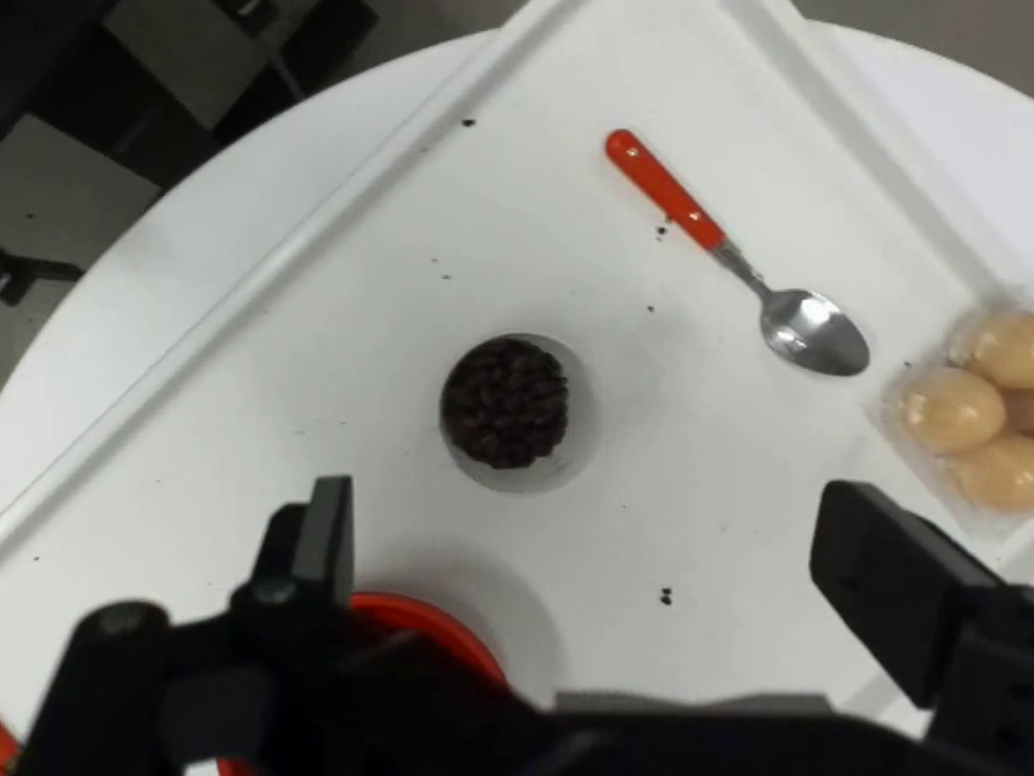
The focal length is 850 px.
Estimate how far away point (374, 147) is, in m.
0.482
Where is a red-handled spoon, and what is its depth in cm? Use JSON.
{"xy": [813, 336], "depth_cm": 48.7}
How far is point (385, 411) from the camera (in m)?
0.497
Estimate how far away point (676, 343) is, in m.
0.494
